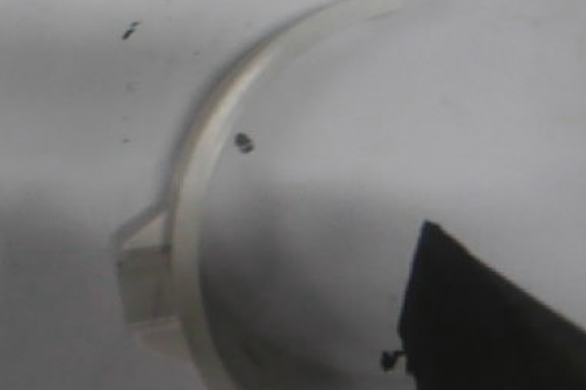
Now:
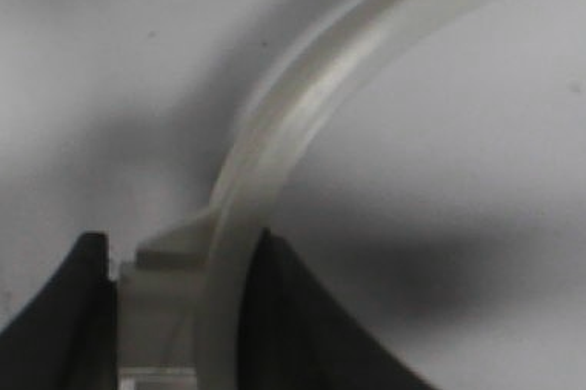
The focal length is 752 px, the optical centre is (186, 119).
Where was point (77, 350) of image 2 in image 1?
on the gripper
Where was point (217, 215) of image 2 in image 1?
moved
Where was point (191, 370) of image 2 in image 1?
moved
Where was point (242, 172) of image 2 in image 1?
moved
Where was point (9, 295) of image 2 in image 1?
out of view
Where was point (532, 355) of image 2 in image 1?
out of view
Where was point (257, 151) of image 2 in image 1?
moved
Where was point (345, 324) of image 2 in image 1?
on the gripper
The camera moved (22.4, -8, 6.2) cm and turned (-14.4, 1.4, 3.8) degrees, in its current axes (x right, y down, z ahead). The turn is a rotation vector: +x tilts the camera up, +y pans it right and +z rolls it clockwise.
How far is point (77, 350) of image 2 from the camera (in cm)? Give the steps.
Match in image 1: it moves with the camera, so can't triangulate
Depth by eye: about 8.7 cm
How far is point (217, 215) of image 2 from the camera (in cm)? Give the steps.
Match in image 1: it moved, so can't triangulate
Depth by eye: about 11.7 cm
